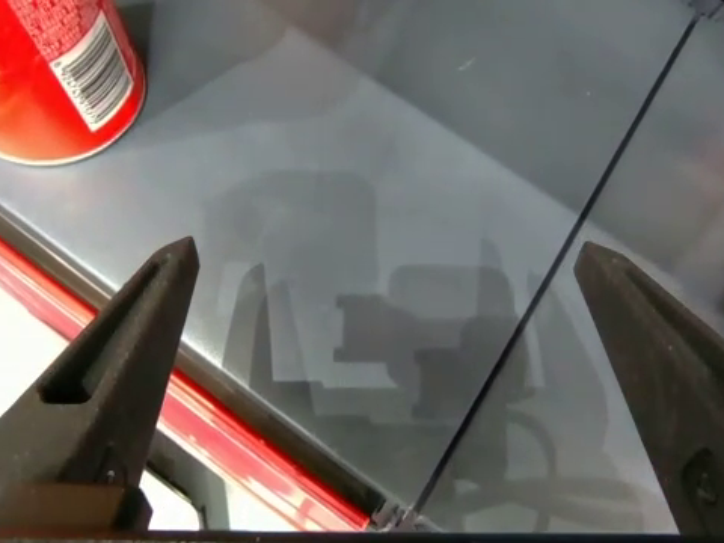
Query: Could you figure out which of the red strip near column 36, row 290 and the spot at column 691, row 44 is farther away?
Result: the spot at column 691, row 44
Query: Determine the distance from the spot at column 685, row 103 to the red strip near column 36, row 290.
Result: 30.4 cm
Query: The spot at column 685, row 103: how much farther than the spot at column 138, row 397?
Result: 15.9 cm
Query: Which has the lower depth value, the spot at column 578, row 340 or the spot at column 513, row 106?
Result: the spot at column 578, row 340
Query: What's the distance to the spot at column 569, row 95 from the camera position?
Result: 23.7 cm
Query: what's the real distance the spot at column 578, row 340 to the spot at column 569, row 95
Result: 12.2 cm
